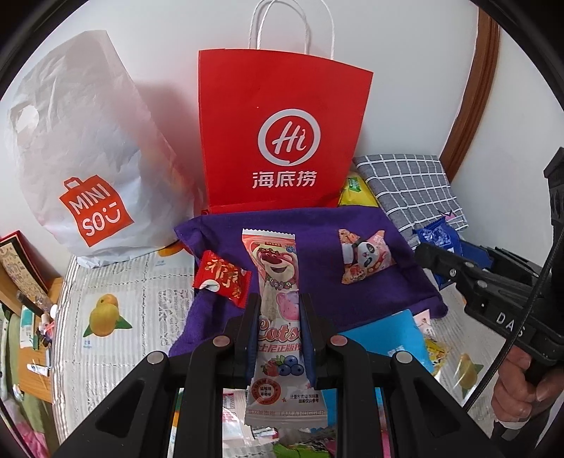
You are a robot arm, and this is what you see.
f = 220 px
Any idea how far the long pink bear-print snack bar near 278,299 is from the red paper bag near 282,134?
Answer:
Roughly 22.1 cm
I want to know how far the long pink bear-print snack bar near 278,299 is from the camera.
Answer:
Roughly 10.8 cm
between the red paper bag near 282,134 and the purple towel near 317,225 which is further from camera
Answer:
The purple towel
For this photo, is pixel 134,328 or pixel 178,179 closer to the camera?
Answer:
Pixel 134,328
